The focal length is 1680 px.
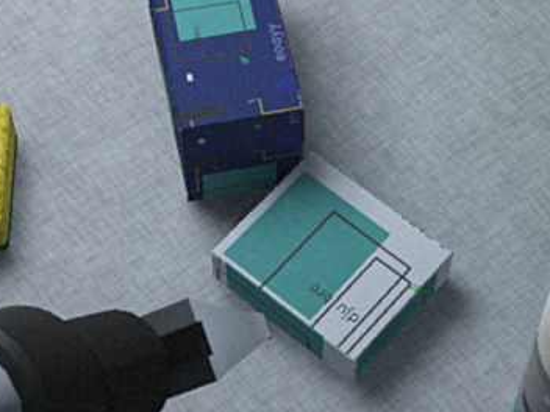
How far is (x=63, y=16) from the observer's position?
969mm

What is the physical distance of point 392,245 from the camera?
864 mm

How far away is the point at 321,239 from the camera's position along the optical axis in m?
0.866

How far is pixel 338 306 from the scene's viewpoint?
84.7 cm
